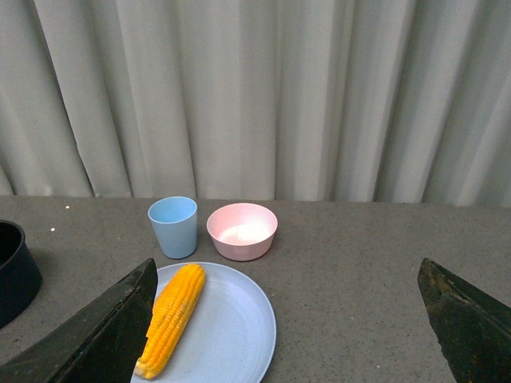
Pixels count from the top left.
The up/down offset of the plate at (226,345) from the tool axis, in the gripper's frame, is 11.1 in down.
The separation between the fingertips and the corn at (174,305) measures 12.8 in.
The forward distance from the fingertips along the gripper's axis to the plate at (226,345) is 6.6 in.
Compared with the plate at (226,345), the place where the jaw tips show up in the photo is higher.
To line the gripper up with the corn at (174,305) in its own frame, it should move 4.3 in left and 9.5 in down.
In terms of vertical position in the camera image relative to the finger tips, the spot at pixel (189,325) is further down.
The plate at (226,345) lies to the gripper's left.
